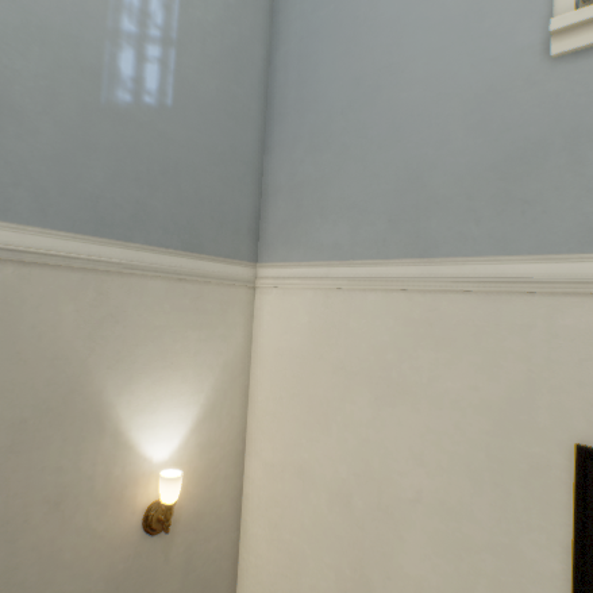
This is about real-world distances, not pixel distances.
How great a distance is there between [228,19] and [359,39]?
0.67 metres

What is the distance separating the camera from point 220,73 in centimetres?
208

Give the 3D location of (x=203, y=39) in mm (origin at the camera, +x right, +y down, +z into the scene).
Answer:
(-450, -1223, 1989)

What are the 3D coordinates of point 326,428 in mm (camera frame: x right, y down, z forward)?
(124, 598, 1998)

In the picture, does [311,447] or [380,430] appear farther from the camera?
[311,447]

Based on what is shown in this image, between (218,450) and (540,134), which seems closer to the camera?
(540,134)

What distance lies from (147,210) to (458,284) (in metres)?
1.28

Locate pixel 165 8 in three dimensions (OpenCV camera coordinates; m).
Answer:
(-0.58, -1.27, 1.82)

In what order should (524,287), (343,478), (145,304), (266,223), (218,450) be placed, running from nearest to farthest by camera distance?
(524,287)
(145,304)
(343,478)
(218,450)
(266,223)

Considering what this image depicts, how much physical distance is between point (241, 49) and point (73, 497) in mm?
2198

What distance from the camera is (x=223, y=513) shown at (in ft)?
7.19

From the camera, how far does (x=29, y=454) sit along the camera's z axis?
1.45m

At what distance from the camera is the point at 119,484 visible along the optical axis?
1.73m

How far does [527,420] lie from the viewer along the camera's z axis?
1.52m

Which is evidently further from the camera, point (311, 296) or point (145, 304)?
point (311, 296)

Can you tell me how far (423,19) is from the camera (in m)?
1.82

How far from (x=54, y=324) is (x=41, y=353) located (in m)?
0.11

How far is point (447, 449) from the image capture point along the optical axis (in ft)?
5.48

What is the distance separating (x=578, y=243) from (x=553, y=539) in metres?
0.93

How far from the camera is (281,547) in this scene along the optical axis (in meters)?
2.12

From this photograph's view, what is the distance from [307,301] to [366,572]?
3.80ft

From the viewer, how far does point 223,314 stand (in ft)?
7.05

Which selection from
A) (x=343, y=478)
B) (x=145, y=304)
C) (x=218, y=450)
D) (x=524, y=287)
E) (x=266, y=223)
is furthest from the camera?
(x=266, y=223)
